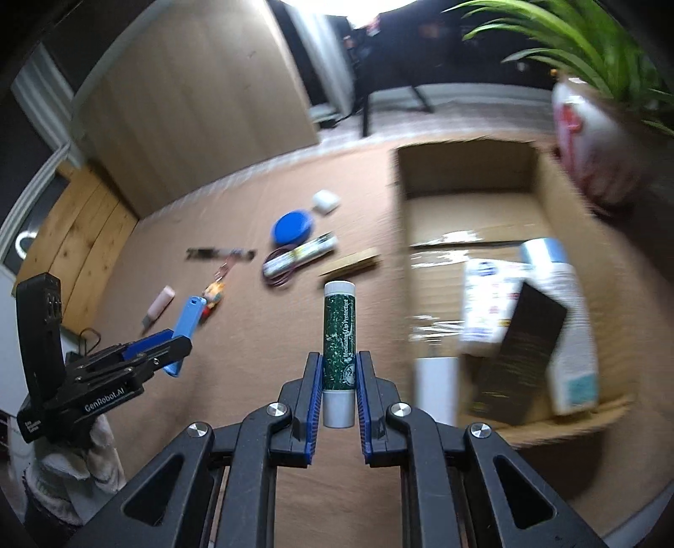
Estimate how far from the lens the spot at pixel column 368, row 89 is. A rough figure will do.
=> About 32 cm from the camera.
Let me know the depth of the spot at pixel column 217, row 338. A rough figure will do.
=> The camera is 27 cm from the spot at pixel column 217, row 338.
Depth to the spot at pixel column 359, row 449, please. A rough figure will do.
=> Close to 18 cm.
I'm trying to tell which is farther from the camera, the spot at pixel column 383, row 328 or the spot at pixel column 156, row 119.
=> That's the spot at pixel column 156, row 119.
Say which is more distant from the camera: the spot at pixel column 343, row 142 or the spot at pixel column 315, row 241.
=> That's the spot at pixel column 343, row 142.
